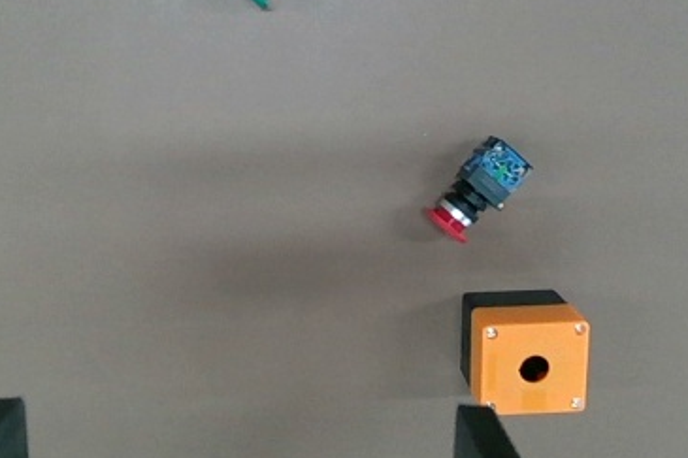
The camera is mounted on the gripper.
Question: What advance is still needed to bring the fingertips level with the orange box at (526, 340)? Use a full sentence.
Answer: Only counting the approach direction, the orange box at (526, 340) is forward of the fingertip plane by 13.6in.

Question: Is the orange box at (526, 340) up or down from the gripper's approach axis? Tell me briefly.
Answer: Move down.

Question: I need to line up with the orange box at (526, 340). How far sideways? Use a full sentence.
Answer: Centering the tool tip on the orange box at (526, 340) calls for a sideways translation of 7.1in right.

